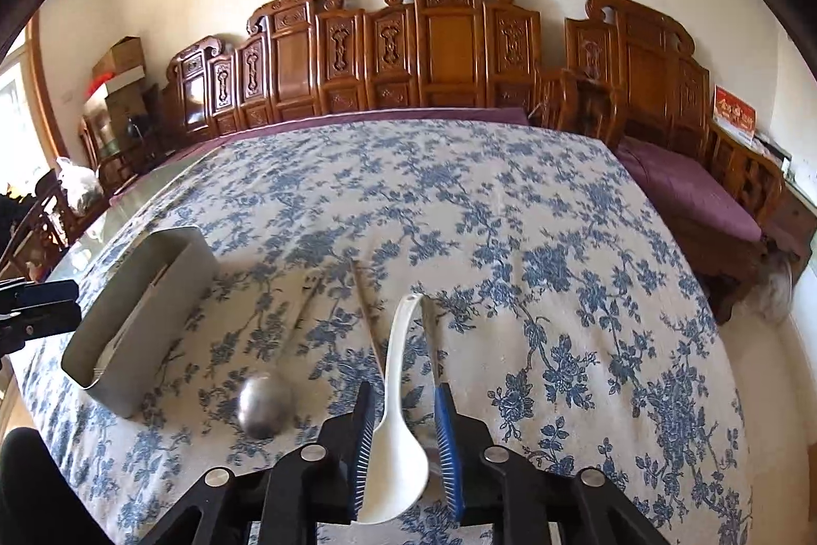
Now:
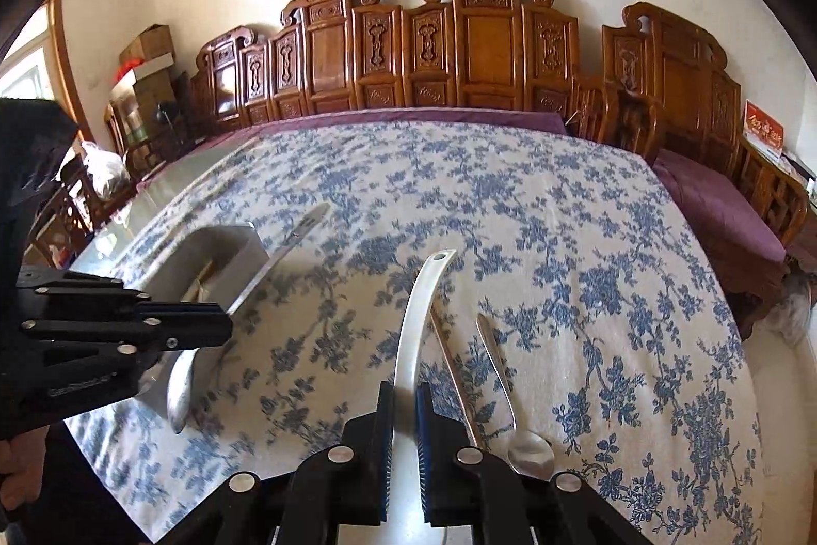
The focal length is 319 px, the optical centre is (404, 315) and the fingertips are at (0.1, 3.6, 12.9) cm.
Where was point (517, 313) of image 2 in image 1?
[451, 295]
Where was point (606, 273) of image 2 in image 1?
[553, 251]
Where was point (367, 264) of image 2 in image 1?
[304, 258]
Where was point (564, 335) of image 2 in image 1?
[502, 315]
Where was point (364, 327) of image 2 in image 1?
[295, 317]
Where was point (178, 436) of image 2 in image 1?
[129, 432]
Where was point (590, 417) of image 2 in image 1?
[532, 399]
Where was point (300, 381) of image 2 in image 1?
[233, 372]
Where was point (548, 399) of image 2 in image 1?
[482, 381]
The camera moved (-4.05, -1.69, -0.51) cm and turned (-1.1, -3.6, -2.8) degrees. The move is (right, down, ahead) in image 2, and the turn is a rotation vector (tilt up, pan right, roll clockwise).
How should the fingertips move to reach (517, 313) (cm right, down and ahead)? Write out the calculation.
Same point in image 1: (451, 295)
Lens distortion: too large to triangulate
Estimated depth ≈ 25.7 cm
Right of the camera ≈ 9.5 cm
Down from the camera ≈ -0.2 cm
Offset = (right, down, depth) − fingertips = (9.5, -0.2, 25.7) − (0.1, 3.6, 12.9) = (9.4, -3.8, 12.8) cm
Would the fingertips close on that exact spot? no
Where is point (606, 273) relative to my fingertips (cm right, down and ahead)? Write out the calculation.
Same point in image 1: (553, 251)
Lens distortion: too large to triangulate
Estimated depth ≈ 27.6 cm
Right of the camera ≈ 20.6 cm
Down from the camera ≈ -4.3 cm
Offset = (right, down, depth) − fingertips = (20.6, -4.3, 27.6) − (0.1, 3.6, 12.9) = (20.5, -7.9, 14.7) cm
Would the fingertips close on that exact spot? no
